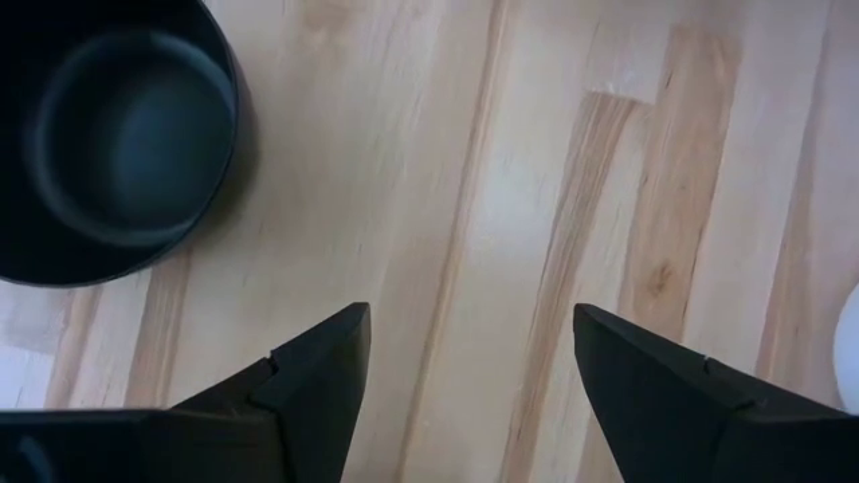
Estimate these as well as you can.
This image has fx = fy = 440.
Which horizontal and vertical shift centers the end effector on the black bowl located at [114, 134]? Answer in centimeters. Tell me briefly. Approximately 20.8 cm to the left and 3.0 cm up.
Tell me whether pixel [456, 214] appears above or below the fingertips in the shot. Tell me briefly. Pixel [456, 214] appears above the fingertips in the shot.
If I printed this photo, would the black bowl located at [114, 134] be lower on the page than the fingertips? No.
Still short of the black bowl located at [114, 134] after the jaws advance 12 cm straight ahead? Yes.
